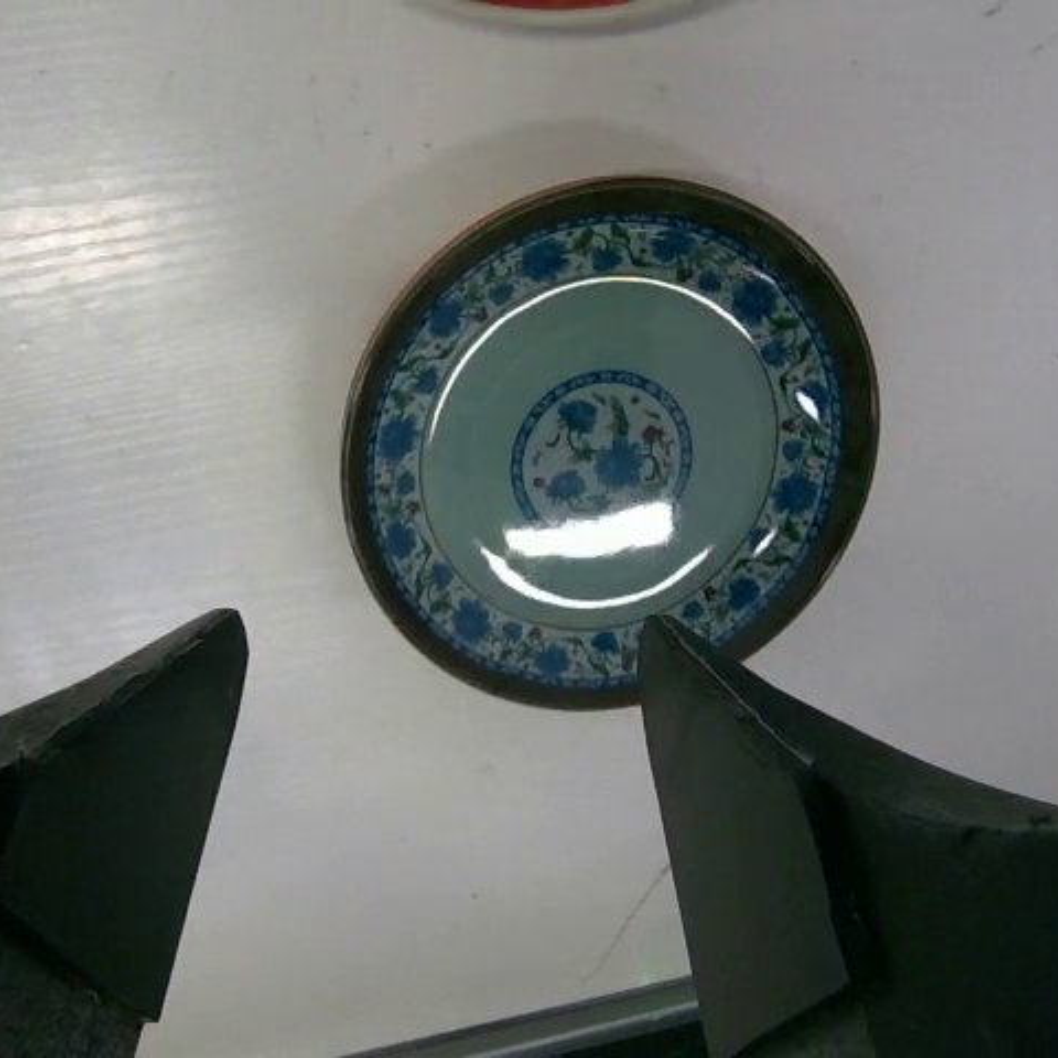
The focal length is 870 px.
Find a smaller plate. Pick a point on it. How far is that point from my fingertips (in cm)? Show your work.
Where the fingertips would meet: at (437, 634), depth ≈ 14.9 cm
Smaller plate: at (611, 428), depth ≈ 24.8 cm
Ahead = object depth - fingertip depth = 24.8 - 14.9 = 9.9 cm
Right of the fingertips ≈ 4.6 cm
Down from the fingertips ≈ -4.6 cm
Straight-line distance = sqrt(ahead^2 + right^2 + down^2) = sqrt(9.9^2 + 4.6^2 + (-4.6)^2) = 11.8 cm
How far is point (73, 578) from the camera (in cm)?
25.1
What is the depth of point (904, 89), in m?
0.238
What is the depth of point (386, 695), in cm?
27.9
